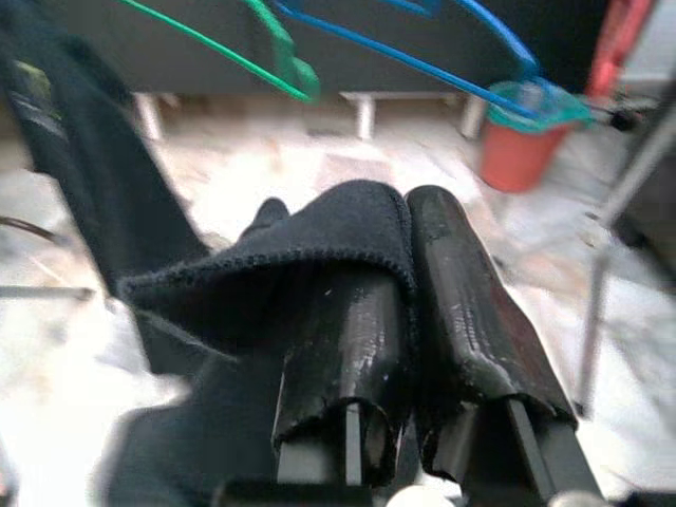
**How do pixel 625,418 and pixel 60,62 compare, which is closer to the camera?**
pixel 60,62

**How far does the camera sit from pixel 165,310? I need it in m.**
0.070 meters

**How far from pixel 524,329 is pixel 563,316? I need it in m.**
1.118 meters

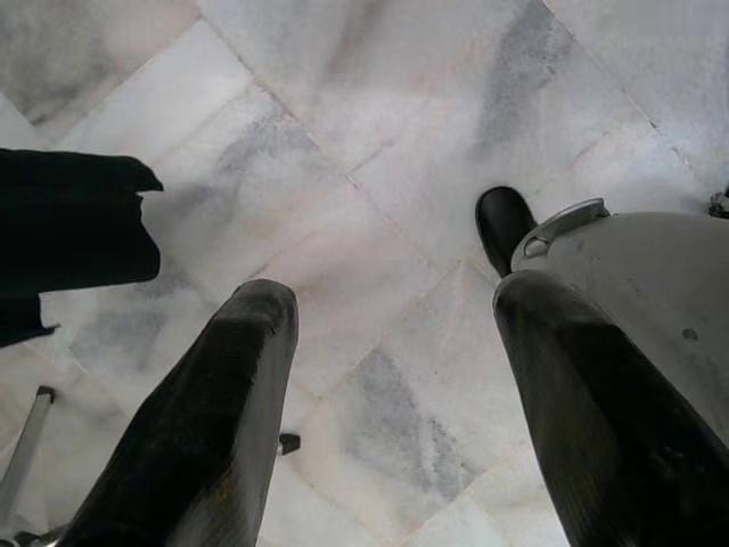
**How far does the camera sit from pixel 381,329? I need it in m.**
0.665 meters

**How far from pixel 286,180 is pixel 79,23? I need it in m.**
0.375 meters

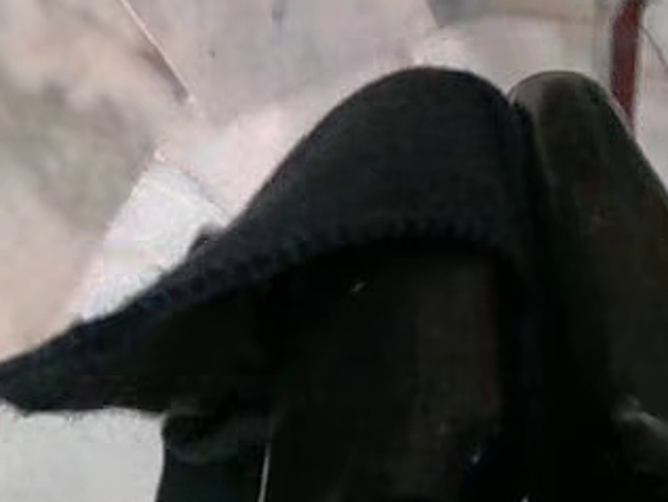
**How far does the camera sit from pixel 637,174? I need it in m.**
0.075 meters

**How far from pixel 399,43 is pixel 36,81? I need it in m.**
0.331 meters

